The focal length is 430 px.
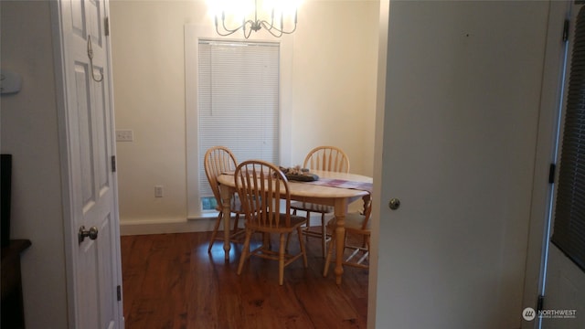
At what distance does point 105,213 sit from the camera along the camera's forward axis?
6.57ft

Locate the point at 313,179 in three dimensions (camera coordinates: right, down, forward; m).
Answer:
(0.18, 0.13, 3.60)

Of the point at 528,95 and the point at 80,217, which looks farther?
the point at 528,95

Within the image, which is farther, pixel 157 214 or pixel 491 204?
pixel 157 214

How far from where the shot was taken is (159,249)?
381cm

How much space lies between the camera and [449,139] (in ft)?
6.35

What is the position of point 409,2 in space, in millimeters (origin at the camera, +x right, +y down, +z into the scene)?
(484, -674, 1784)

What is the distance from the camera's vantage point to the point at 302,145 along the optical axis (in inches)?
178

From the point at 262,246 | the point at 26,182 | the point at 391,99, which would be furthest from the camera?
the point at 262,246

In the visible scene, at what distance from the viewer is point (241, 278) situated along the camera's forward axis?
3240mm

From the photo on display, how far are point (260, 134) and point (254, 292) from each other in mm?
1856

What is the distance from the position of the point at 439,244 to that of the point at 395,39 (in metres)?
0.96

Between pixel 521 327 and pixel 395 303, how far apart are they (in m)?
0.66

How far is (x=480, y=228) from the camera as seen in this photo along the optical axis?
2.04 metres

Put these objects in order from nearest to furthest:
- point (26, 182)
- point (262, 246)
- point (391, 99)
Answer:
point (26, 182), point (391, 99), point (262, 246)

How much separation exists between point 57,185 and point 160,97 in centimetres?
284

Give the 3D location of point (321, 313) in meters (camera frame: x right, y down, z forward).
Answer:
(0.18, 0.95, 2.72)

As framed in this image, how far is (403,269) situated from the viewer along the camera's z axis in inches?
78.8

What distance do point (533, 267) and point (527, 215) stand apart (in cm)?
24

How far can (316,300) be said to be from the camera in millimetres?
2912

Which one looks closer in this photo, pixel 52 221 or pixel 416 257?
pixel 52 221

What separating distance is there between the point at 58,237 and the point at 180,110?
288 cm

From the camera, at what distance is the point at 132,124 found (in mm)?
4086
